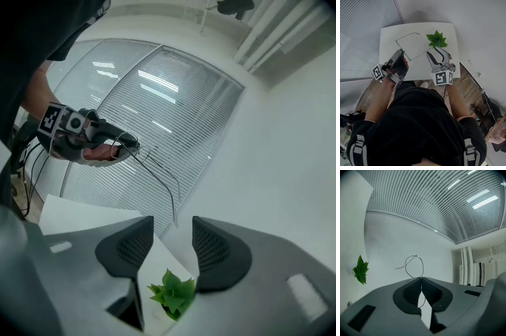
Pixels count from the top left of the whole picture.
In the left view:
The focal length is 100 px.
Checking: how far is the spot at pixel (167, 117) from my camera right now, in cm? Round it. about 74 cm
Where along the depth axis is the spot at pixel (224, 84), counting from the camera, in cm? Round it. about 75 cm
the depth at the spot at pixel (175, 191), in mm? about 743 mm
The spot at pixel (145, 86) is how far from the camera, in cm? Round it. about 74 cm
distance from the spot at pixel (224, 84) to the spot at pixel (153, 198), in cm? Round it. about 127 cm
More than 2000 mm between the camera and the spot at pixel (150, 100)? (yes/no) no
